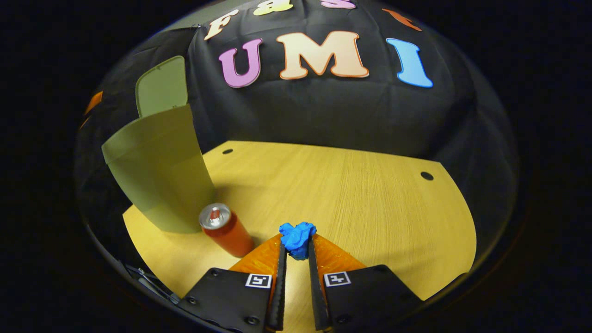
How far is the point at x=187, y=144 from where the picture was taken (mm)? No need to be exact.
234
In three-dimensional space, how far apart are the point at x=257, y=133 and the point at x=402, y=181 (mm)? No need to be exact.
661
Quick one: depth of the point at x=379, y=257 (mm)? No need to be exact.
189
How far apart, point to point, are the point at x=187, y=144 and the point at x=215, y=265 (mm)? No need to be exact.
259
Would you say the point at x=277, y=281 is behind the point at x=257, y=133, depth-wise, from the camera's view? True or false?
false
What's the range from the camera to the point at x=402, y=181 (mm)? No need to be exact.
352
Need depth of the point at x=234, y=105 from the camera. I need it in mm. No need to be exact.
640
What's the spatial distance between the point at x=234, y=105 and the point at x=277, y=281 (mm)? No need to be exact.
811
